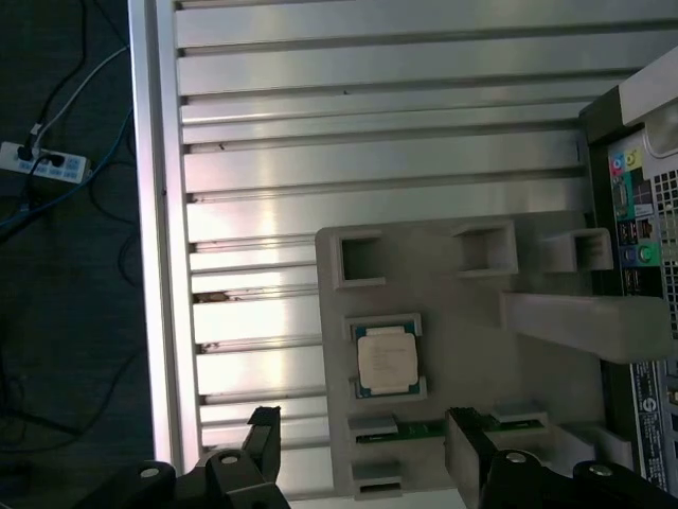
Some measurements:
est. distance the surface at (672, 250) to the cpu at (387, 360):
0.203m
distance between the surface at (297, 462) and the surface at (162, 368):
0.128m
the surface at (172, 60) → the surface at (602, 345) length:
0.355m
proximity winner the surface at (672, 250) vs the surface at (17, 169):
the surface at (672, 250)
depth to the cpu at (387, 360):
0.309m
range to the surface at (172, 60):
0.333m
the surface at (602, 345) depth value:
0.199m
